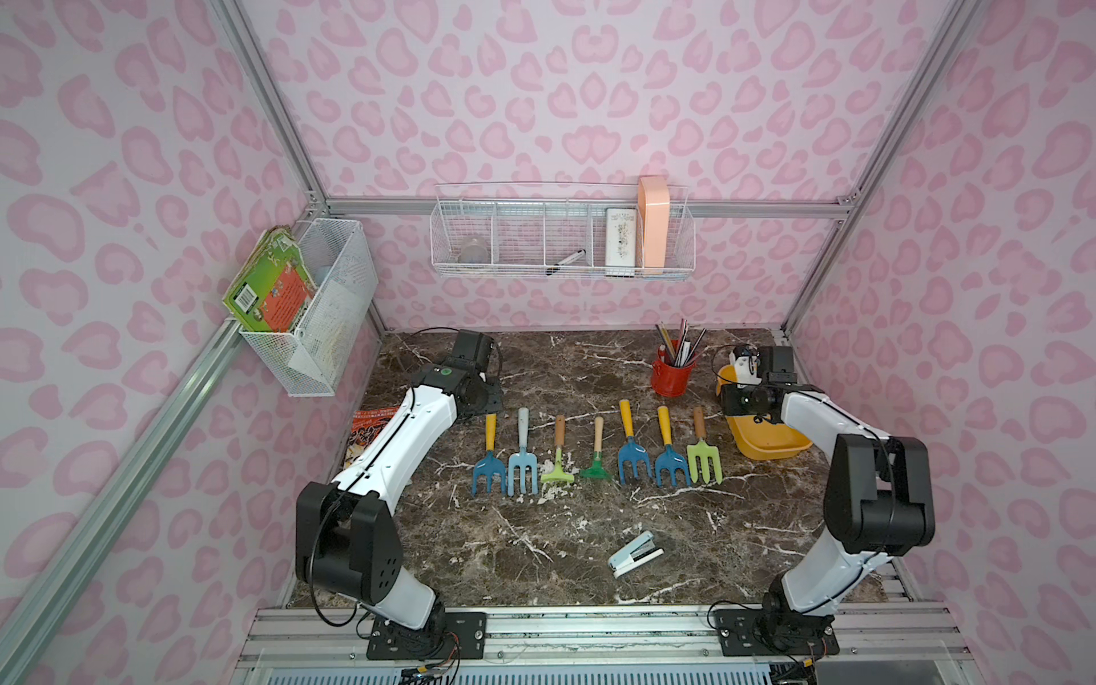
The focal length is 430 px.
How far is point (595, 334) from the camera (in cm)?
122.8
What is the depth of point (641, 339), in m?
1.213
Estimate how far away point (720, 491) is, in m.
0.925
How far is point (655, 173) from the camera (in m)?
0.937
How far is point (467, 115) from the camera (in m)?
0.848
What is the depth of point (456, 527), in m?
0.877
